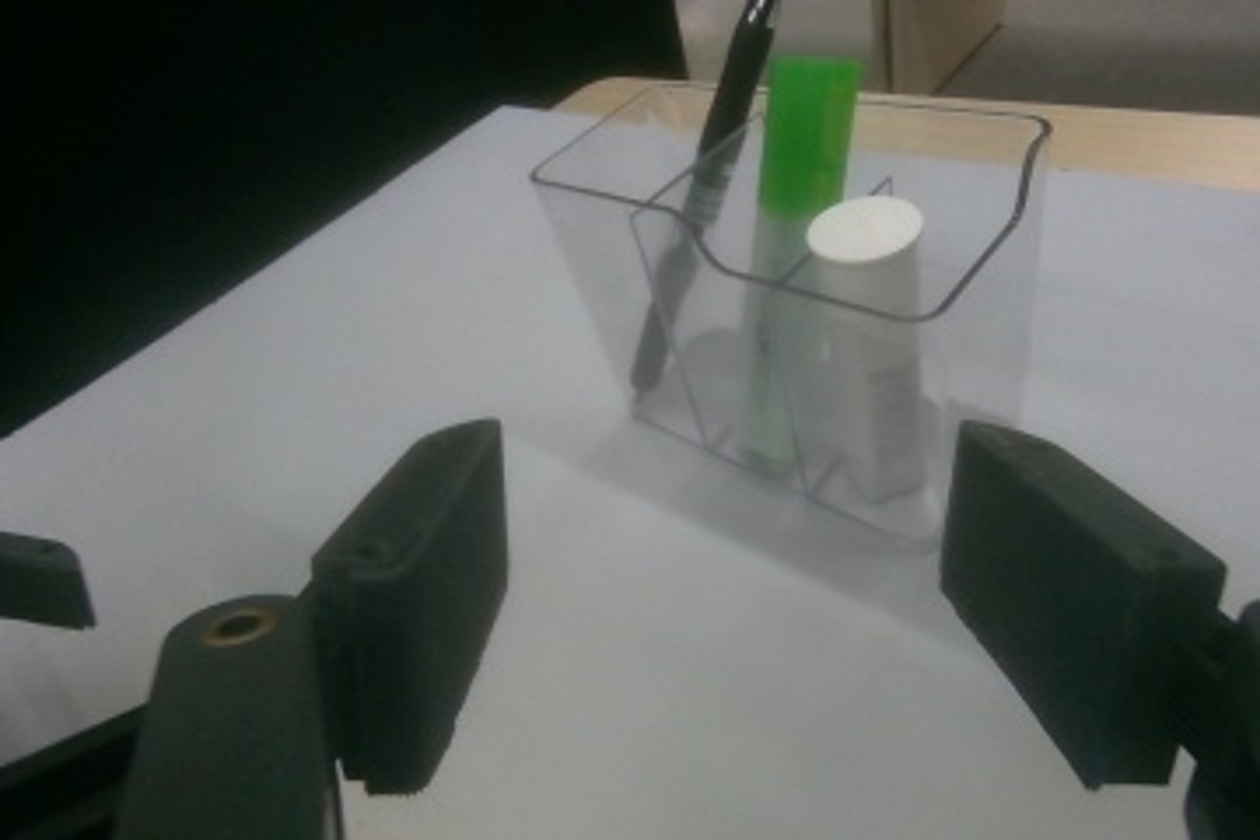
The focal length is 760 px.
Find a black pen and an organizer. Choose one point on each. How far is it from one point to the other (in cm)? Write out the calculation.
Black pen: at (736, 113), depth ≈ 21.7 cm
Organizer: at (747, 383), depth ≈ 21.8 cm
Gap in the image plane ≈ 7.7 cm
Depth gap = 21.8 − 21.7 = 0.1 cm
Straight-line distance = √(gap in the image plane² + depth gap²) = √(7.7² + 0.1²) = 7.7 cm
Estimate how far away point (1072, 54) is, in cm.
182.2
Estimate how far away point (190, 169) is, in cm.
92.4
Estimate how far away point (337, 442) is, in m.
0.327
